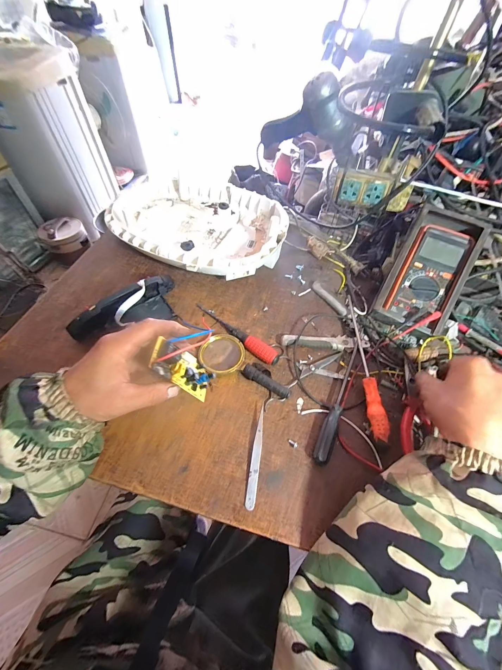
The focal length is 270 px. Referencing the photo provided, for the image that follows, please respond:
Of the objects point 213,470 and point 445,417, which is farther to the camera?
point 213,470

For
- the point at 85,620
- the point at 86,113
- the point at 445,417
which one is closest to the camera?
the point at 445,417

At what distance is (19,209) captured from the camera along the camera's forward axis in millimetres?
1363

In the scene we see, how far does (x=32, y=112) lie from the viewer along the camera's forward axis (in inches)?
44.41

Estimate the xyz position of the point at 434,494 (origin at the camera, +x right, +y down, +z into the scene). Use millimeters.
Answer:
(164, 142, 240)

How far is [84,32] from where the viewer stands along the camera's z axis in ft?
4.88

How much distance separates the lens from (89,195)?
1.57m

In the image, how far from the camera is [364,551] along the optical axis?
0.25 metres

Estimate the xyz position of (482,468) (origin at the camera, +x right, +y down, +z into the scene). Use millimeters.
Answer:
(201, 116, 234)

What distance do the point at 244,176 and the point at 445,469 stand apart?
2.12 meters

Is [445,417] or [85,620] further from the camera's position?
[85,620]

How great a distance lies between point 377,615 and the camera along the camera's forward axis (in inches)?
9.36

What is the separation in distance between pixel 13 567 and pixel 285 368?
3.761ft

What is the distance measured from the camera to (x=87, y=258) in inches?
20.08

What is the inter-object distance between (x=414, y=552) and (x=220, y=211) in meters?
0.61

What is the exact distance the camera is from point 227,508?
12.09 inches

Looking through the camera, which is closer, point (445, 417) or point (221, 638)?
point (445, 417)

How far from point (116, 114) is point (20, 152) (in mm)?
731

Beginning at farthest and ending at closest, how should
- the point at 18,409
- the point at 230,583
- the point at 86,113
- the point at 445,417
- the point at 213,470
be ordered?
the point at 86,113 → the point at 230,583 → the point at 213,470 → the point at 445,417 → the point at 18,409

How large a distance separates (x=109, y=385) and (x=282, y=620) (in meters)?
0.29

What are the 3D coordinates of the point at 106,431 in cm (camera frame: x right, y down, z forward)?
(-18.1, 12.1, 33.8)

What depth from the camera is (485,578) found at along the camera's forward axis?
0.21 m

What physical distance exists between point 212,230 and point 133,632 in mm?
699
